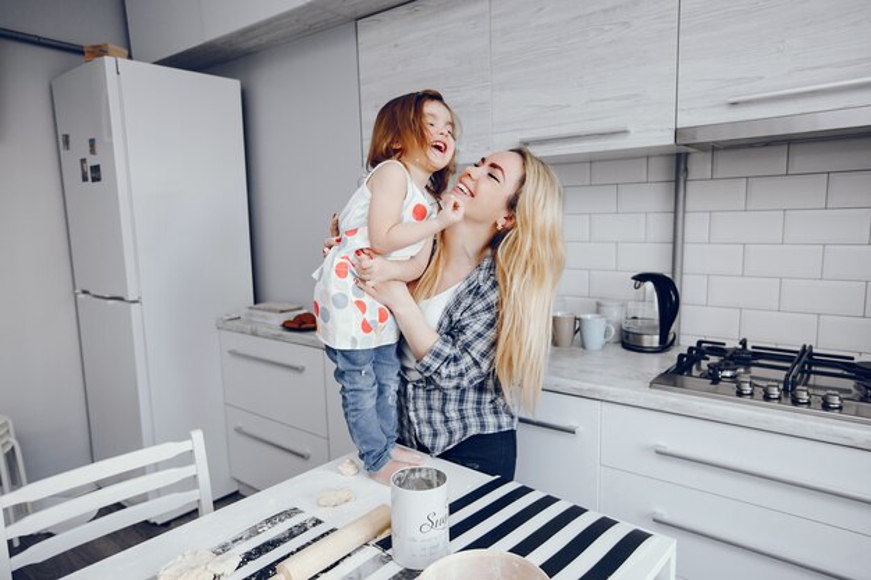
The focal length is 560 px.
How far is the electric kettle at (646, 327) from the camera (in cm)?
185.7
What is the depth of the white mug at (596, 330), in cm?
189.8
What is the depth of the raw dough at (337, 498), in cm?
96.4
